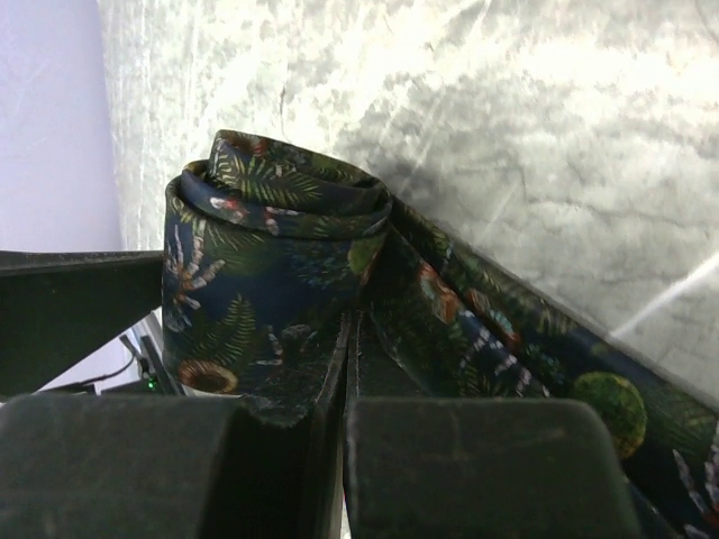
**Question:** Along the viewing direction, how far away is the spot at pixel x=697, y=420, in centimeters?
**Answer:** Its depth is about 8.4 centimeters.

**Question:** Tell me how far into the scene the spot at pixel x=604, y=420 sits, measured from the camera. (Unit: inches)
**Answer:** Maybe 3.8 inches.

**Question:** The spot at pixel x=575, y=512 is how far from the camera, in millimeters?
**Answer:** About 29 millimeters from the camera.

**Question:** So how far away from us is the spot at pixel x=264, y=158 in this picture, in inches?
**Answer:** 4.9 inches or so.

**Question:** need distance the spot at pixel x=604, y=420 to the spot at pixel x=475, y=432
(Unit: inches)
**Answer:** Roughly 3.2 inches in a straight line.

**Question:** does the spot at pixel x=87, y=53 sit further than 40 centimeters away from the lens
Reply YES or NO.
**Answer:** YES

